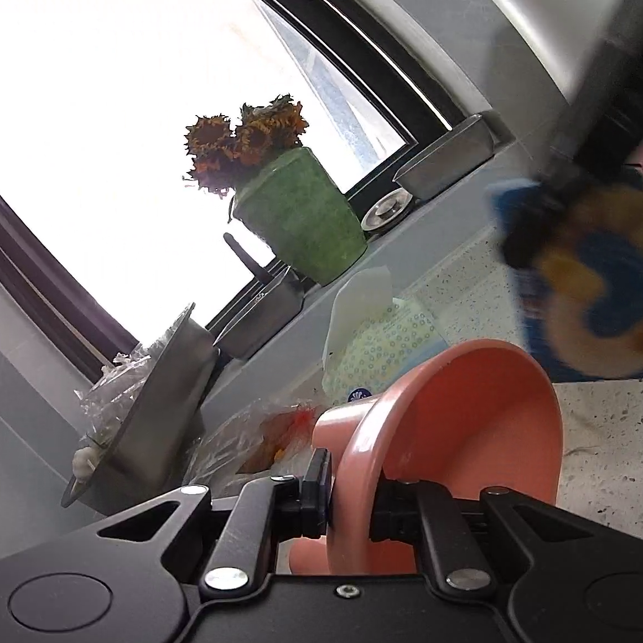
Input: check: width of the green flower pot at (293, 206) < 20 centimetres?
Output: Yes.
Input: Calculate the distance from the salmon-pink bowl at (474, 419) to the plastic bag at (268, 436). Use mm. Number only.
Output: 349
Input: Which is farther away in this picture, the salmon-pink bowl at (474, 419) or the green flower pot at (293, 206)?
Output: green flower pot
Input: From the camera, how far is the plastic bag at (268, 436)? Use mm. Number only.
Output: 486
